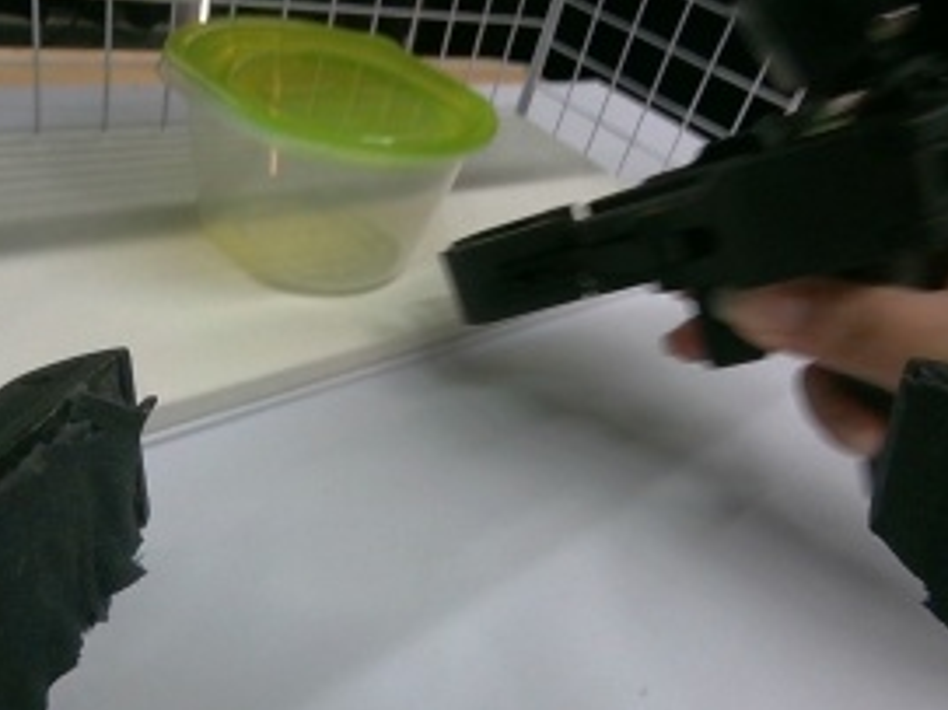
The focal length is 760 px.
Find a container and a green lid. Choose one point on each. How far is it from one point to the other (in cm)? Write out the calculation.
Container: pixel (337, 190), depth ≈ 22.6 cm
Green lid: pixel (320, 85), depth ≈ 26.8 cm
Gap across the image ≈ 4.8 cm
Depth gap = 26.8 - 22.6 = 4.2 cm
Total distance = sqrt(gap across the image^2 + depth gap^2) = sqrt(4.8^2 + 4.2^2) = 6.4 cm
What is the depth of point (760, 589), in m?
0.23
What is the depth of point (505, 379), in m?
0.28
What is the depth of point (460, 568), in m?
0.20
